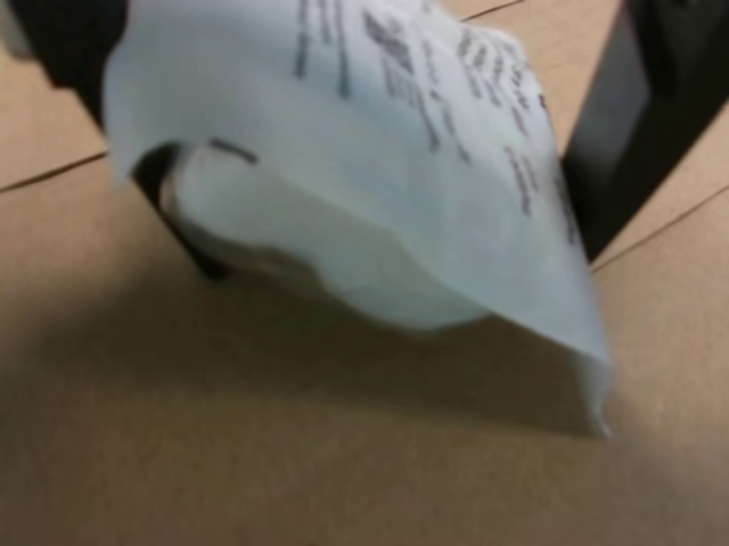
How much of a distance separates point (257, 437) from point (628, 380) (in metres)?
0.06

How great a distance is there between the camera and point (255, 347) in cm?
10.6

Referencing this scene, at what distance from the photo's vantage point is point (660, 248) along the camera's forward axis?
4.93 inches

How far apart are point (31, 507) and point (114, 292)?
0.113ft

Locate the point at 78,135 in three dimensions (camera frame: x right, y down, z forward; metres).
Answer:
(-0.054, -0.026, 0.134)

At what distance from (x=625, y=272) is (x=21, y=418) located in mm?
96

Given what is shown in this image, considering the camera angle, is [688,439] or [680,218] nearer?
[688,439]

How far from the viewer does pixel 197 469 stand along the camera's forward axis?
0.301 feet

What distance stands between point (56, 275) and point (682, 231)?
0.352ft

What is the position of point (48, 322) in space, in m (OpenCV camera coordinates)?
(-0.047, 0.008, 0.105)

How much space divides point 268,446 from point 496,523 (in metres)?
0.03

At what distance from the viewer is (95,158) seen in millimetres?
131

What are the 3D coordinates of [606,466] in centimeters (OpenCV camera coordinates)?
(3.3, 2.7, 9.7)

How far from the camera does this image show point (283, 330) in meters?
0.11

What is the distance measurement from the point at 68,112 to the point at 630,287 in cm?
10.9

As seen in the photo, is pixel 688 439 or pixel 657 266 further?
pixel 657 266

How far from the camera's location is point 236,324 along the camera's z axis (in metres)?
0.11

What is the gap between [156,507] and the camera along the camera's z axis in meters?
0.09

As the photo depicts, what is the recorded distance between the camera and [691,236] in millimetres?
128

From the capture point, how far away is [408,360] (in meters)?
0.11
